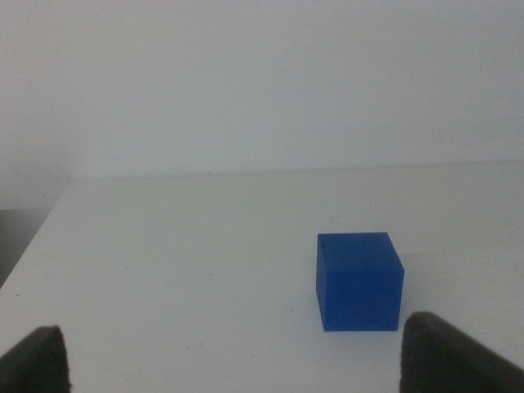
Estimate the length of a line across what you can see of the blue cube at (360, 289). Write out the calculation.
True size ≈ 7.0 cm
Edge pixels: (360, 233), (360, 330)
Apparent size = 330 − 233 = 97 px
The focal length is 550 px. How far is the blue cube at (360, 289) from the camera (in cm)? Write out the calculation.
Distance = focal length × true size / apparent size = 550 × 7.0 / 97 = 39.7 cm
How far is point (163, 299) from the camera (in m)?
0.435
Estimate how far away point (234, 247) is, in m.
0.502
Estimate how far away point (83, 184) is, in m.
0.665
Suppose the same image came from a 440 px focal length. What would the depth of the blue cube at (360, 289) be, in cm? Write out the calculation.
Distance = focal length × true size / apparent size = 440 × 7.0 / 97 = 31.8 cm
